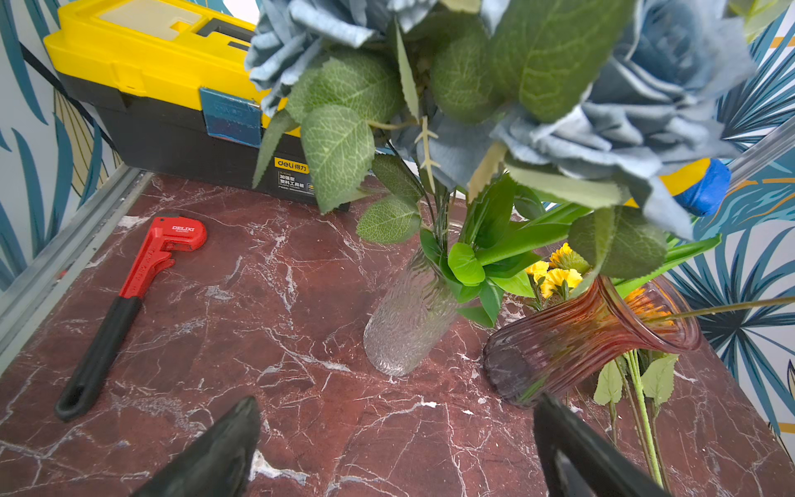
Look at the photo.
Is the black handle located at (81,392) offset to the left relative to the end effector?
Yes
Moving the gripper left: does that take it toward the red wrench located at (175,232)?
Yes
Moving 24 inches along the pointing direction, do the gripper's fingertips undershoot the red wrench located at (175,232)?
No
